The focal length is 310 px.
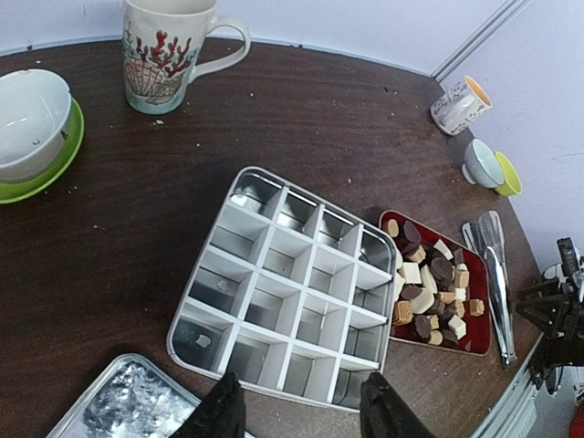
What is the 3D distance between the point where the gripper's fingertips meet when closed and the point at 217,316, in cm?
13.3

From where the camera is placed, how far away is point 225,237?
0.905ft

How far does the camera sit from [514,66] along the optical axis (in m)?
0.596

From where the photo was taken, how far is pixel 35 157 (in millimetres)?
178

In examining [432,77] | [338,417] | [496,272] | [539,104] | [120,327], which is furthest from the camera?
[432,77]

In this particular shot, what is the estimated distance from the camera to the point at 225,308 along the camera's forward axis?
10.23 inches

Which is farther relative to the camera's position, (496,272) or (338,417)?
(496,272)

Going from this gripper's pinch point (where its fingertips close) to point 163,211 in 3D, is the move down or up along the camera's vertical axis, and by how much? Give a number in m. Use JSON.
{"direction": "up", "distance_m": 0.069}

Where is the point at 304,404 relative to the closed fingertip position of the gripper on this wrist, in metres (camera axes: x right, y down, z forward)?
(0.003, 0.116, 0.168)

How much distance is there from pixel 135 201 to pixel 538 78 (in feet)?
2.909

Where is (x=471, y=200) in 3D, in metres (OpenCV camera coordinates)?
(0.341, -0.055, 0.546)

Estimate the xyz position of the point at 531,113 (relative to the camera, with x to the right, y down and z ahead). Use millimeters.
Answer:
(592, -292, 595)

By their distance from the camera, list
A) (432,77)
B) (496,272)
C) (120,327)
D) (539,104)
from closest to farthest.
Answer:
(120,327), (496,272), (539,104), (432,77)

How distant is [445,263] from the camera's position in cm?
37.9

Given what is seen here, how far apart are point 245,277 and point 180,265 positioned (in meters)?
0.067

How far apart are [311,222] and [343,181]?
12.6 cm

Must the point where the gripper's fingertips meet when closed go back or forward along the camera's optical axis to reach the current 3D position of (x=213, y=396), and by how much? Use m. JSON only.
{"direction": "back", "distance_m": 0.019}

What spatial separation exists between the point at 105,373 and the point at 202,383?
0.083 metres

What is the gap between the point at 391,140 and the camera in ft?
1.620

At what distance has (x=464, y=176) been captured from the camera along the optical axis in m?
0.571

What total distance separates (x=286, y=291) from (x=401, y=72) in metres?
0.634

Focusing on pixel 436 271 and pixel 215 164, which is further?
pixel 436 271

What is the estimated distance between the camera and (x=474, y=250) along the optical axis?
1.578 ft

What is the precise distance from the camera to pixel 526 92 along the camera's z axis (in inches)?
23.20

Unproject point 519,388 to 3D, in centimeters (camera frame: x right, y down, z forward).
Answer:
(40.2, 29.3, 41.0)

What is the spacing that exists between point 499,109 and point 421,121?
0.318 m
